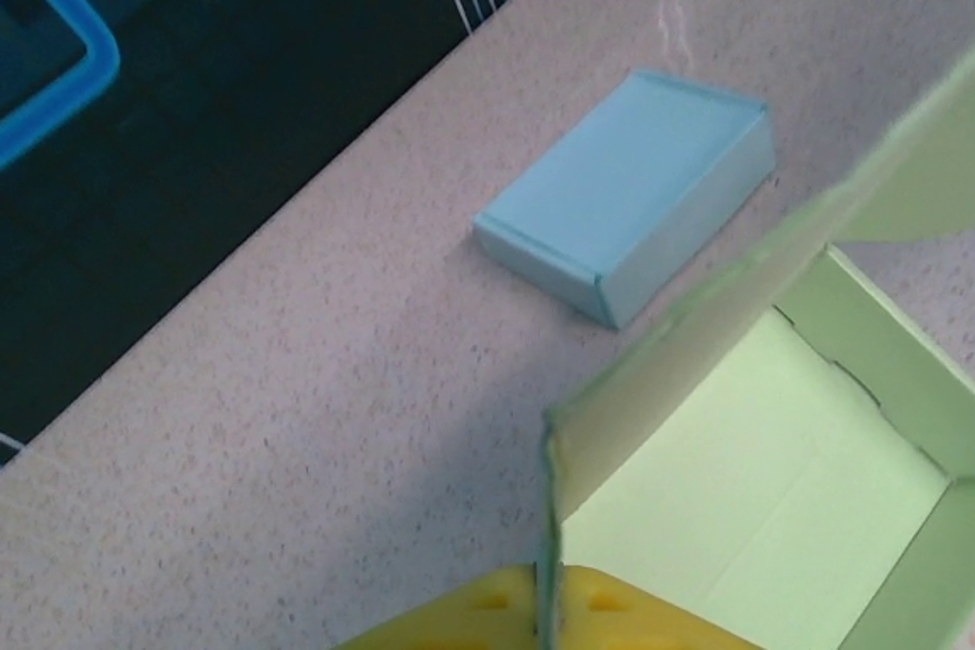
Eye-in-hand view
<question>Estimate the actual length of the closed pale blue box at pixel (625, 190).</question>
<answer>about 0.161 meters</answer>
<question>Need depth of the closed pale blue box at pixel (625, 190) from the camera.</question>
<answer>about 0.369 meters</answer>
